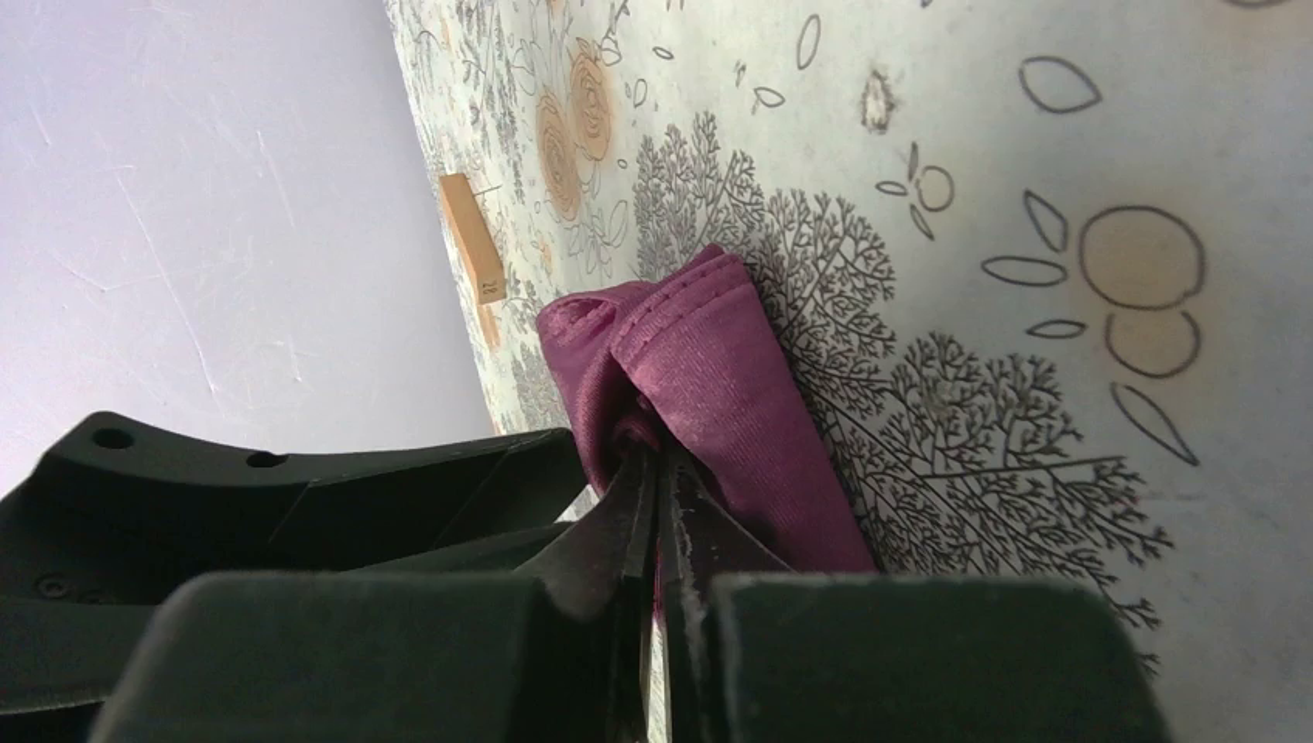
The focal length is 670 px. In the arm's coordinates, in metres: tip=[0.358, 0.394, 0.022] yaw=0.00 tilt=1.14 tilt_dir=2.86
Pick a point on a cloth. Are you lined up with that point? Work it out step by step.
Cloth: at (658, 349)
Where the gripper would land if lowered vertically: (659, 461)
Offset right in the picture ≈ 0.012 m
Offset up in the picture ≈ 0.037 m
Picture right, in the arm's axes = (cos(yaw), sin(yaw)) = (cos(0.00), sin(0.00)) = (1.000, 0.000)
Picture up, in the arm's axes = (-sin(yaw), cos(yaw)) = (0.000, 1.000)
Move = offset right × picture right + offset up × picture up = 0.012 × (1.000, 0.000) + 0.037 × (0.000, 1.000) = (0.012, 0.037) m
New position = tip + move = (0.358, 0.394) + (0.012, 0.037) = (0.370, 0.431) m
Distance to move = √(0.012² + 0.037²) = 0.039 m
Lined up (within 0.02 m)? 0.039 ≥ 0.02, so no
